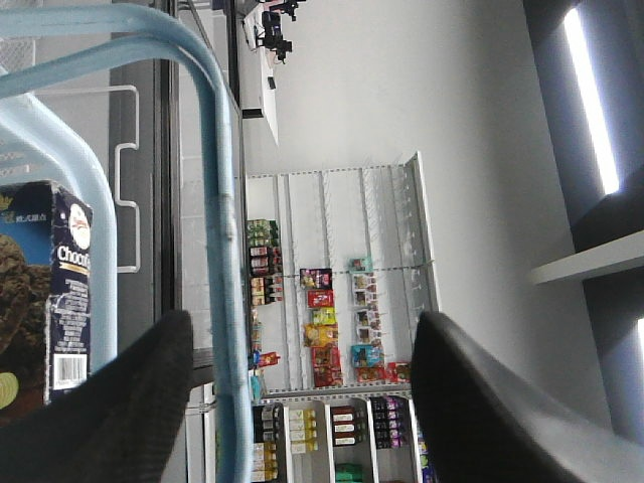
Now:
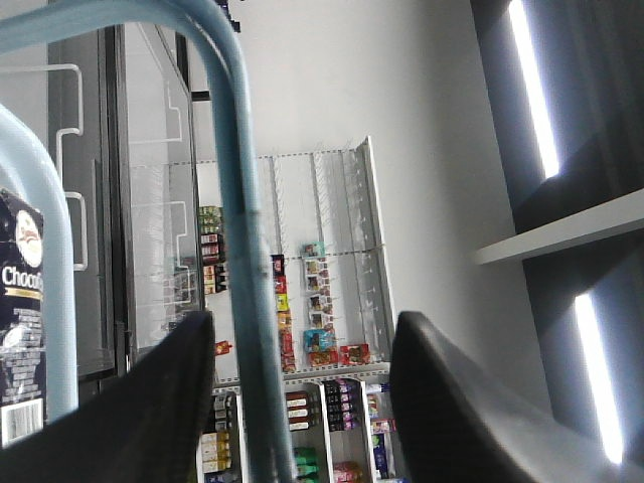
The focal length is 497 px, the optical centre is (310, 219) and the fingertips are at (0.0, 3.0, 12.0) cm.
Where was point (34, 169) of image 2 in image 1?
[86, 172]
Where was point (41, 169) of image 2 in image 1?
[92, 172]
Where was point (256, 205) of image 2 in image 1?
[226, 190]
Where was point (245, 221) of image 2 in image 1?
[218, 202]
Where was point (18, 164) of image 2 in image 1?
[74, 168]
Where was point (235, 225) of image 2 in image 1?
[212, 205]
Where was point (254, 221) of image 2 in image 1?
[224, 202]
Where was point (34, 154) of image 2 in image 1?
[86, 160]
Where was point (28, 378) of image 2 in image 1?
[76, 336]
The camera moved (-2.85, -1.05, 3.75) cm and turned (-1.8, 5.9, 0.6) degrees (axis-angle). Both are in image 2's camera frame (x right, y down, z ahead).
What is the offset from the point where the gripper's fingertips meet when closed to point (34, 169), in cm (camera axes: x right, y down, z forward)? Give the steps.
Same point in image 1: (86, 172)
Lens distortion: small, but the parallax is too slight for a reliable depth
Depth by eye: about 22.1 cm
Right of the camera: about -12.1 cm
Down from the camera: about -2.2 cm
From the fingertips = (right, down, depth) - fingertips = (-12.1, -2.2, 22.1) - (0.0, 3.0, 12.0) = (-12.1, -5.2, 10.1) cm
Between the fingers? no
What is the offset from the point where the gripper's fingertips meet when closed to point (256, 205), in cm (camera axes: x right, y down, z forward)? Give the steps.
Same point in image 1: (226, 190)
Lens distortion: small
Corrected for the turn = (226, 190) rotated by (1.8, -5.9, -0.6) degrees = (172, 175)
Parallax in x = 172 - 256 = -84 px
Pixels from centre = 172 - 310 = -138 px
Depth = (focal length * move right - pixels from centre * move ahead) / parallax = (497 * (-2.85) - (-138) * 3.75) / (-84) = (-1416.45 - (-517.5)) / (-84) = -898.95 / (-84) = 10.7 cm
Right of the camera = (x - centre x) * depth / focal length = (256 - 310) * 10.7 / 497 = -1.2 cm
Down from the camera = (y - centre y) * depth / focal length = (205 - 219) * 10.7 / 497 = -0.3 cm
From the fingertips = (right, down, depth) - fingertips = (-1.2, -0.3, 10.7) - (0.0, 3.0, 12.0) = (-1.2, -3.3, -1.3) cm
Between the fingers? no
